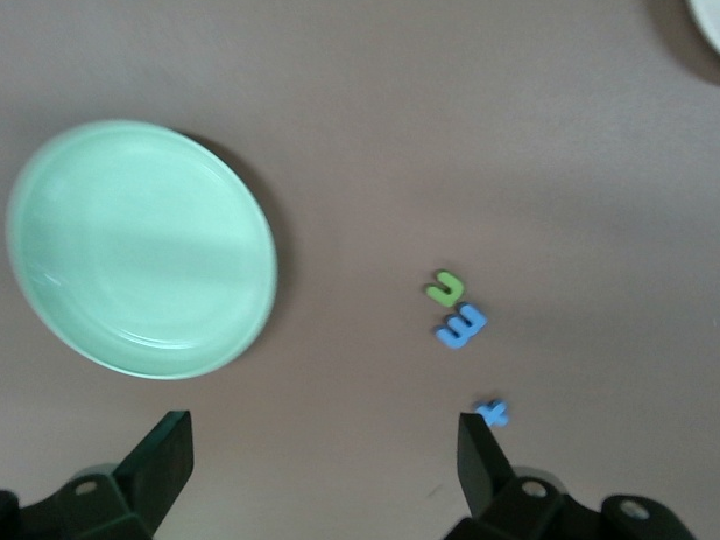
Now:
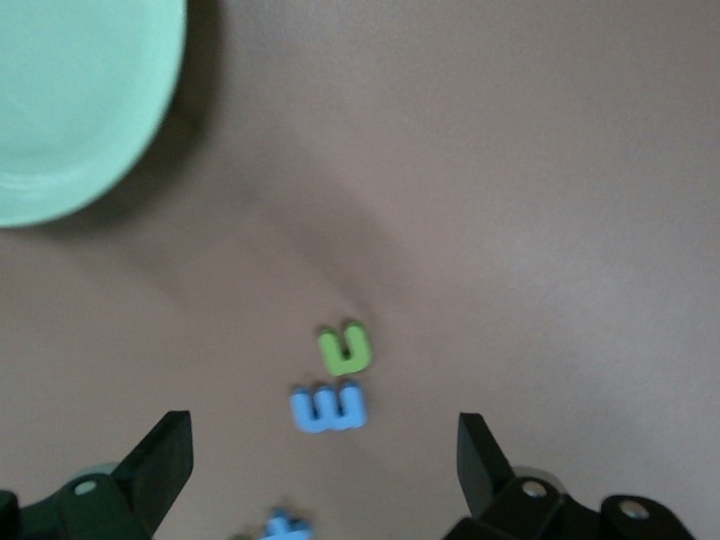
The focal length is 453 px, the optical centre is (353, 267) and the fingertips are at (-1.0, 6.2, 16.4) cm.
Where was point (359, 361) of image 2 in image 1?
[457, 289]
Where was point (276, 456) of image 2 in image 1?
[453, 373]
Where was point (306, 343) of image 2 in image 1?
[422, 300]
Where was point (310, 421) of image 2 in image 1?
[456, 340]
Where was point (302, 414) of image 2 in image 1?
[449, 339]
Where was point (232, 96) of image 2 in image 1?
[293, 214]
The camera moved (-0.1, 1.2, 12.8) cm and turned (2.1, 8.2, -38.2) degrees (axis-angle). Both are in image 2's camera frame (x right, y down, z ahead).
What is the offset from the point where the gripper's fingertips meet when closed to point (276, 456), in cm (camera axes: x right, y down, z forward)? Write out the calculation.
In image 1: (453, 373)
Lens distortion: small
Without the rotation = (453, 373) rotated by (-2.1, -8.2, 38.2) degrees = (300, 407)
Disparity in y = 407 - 456 = -49 px
Pixels from centre = 407 - 267 = 140 px
Depth = (focal length × move down - pixels from centre × move ahead) / disparity = (453 × 1.2 - 140 × 12.8) / (-49) = (543.6 - 1792) / (-49) = -1248.4 / (-49) = 25.5 cm
Right of the camera = (x - centre x) × depth / focal length = (276 - 353) × 25.5 / 453 = -4.3 cm
Down from the camera = (y - centre y) × depth / focal length = (456 - 267) × 25.5 / 453 = 10.6 cm
Offset = (right, down, depth) - fingertips = (-4.3, 10.6, 25.5) - (-1.0, 6.2, 16.4) = (-3.3, 4.4, 9.1) cm
Is that point where the fingertips would close? no
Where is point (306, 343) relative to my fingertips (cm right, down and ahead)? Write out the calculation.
In image 1: (422, 300)
Lens distortion: small
Without the rotation = (422, 300) rotated by (-2.1, -8.2, 38.2) degrees = (321, 330)
Disparity in x = 321 - 306 = 15 px
Pixels from centre = 321 - 353 = -32 px
Depth = (focal length × move right - pixels from centre × move ahead) / disparity = (453 × (-0.1) - (-32) × 12.8) / 15 = (-45.3 - (-409.6)) / 15 = 364.3 / 15 = 24.3 cm
Right of the camera = (x - centre x) × depth / focal length = (306 - 353) × 24.3 / 453 = -2.5 cm
Down from the camera = (y - centre y) × depth / focal length = (343 - 267) × 24.3 / 453 = 4.1 cm
Offset = (right, down, depth) - fingertips = (-2.5, 4.1, 24.3) - (-1.0, 6.2, 16.4) = (-1.5, -2.1, 7.9) cm
Is that point where the fingertips would close? no
